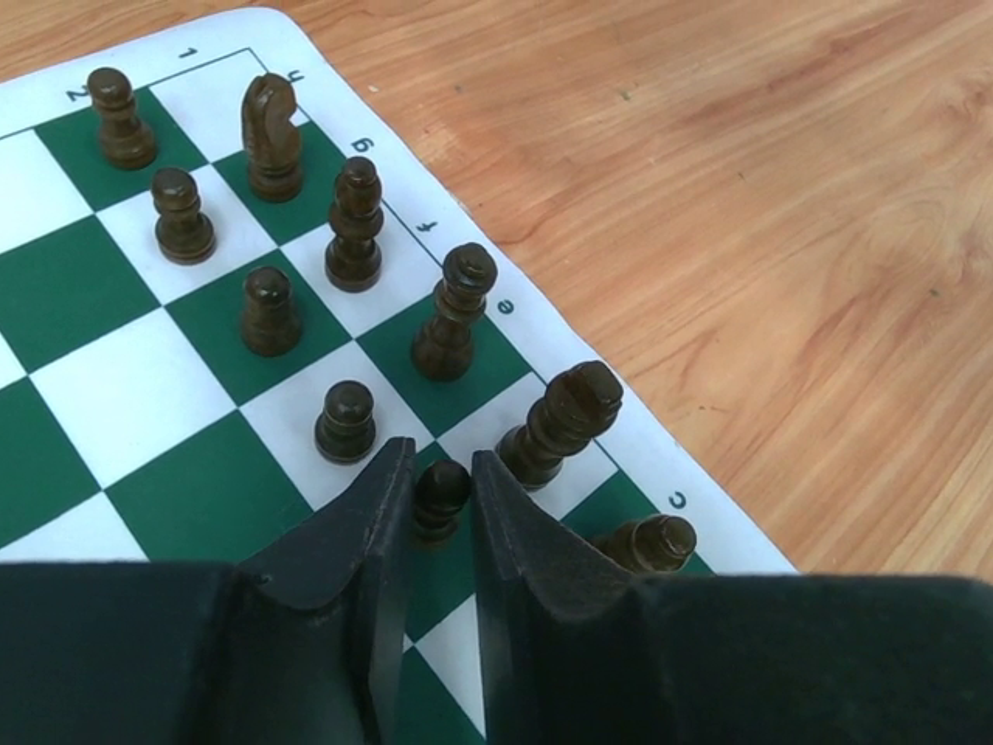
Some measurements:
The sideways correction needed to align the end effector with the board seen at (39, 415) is 0.100 meters to the left.
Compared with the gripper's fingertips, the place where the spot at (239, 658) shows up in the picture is lower.
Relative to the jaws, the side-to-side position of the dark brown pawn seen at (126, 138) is 0.094 meters to the left.
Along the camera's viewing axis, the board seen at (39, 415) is 0.164 meters out.
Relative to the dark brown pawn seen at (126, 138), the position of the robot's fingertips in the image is lower.
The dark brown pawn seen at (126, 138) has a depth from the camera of 0.193 meters.
